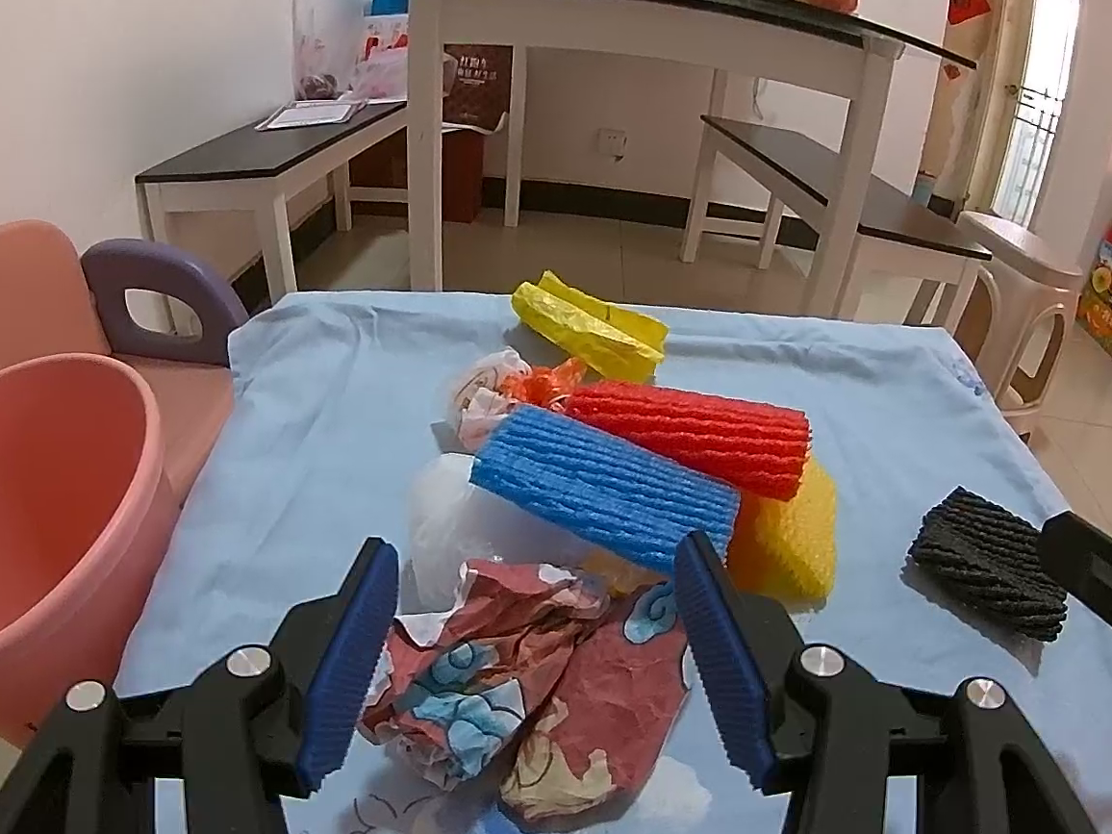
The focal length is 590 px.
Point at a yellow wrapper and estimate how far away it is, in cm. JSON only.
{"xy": [592, 328], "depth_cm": 34.3}
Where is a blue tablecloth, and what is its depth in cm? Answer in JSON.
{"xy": [322, 453], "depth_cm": 28.4}
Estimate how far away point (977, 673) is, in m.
0.191
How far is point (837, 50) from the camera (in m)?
0.598
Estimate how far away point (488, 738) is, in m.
0.142
